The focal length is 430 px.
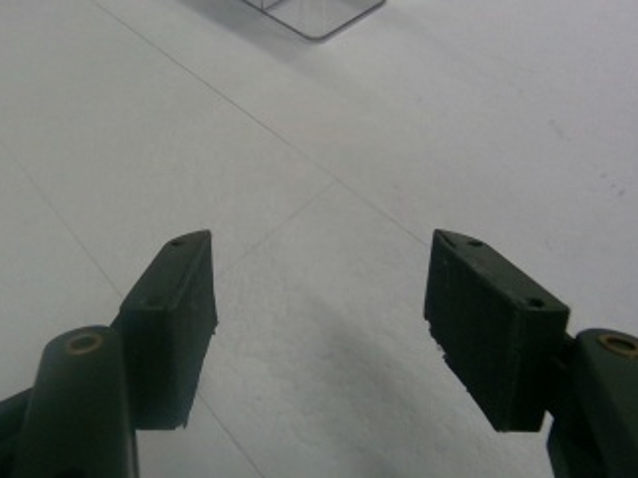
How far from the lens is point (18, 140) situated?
19.1 centimetres

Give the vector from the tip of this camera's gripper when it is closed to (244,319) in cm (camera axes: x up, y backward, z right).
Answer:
(-2.1, -3.4, -2.5)

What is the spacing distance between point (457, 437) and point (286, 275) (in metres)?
0.07

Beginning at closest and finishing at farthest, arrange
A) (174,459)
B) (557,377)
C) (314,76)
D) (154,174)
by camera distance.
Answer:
(557,377) → (174,459) → (154,174) → (314,76)

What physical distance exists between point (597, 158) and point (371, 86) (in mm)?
99

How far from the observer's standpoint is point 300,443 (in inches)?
5.01

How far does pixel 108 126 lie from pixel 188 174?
0.05 metres

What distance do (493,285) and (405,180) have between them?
106mm

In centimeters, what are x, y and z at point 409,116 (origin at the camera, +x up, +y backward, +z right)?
(5.5, -19.8, 4.0)

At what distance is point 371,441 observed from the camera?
12.8 centimetres

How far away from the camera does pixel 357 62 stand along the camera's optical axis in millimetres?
218

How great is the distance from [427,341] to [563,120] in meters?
0.12

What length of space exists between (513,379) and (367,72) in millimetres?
175

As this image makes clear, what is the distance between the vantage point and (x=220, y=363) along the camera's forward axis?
5.46 inches

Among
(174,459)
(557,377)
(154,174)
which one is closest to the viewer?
(557,377)

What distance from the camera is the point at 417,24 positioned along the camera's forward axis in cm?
23.3

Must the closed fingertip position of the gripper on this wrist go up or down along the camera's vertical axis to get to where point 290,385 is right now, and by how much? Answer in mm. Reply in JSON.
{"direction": "down", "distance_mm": 40}

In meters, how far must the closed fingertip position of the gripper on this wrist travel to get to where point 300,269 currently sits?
0.04

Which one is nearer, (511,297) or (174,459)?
(511,297)

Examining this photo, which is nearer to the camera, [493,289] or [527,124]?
[493,289]

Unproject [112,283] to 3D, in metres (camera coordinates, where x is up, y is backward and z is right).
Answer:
(-0.017, -0.153, -0.076)

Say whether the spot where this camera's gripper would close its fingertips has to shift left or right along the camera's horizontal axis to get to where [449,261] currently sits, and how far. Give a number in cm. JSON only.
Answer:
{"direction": "right", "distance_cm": 2.7}

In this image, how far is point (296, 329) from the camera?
0.476ft

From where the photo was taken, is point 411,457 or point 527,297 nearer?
point 527,297

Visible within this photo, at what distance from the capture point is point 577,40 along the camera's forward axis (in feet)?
0.74

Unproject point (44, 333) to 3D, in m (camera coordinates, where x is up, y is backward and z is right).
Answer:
(-0.033, -0.143, -0.096)

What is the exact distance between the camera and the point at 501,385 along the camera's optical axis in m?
0.08
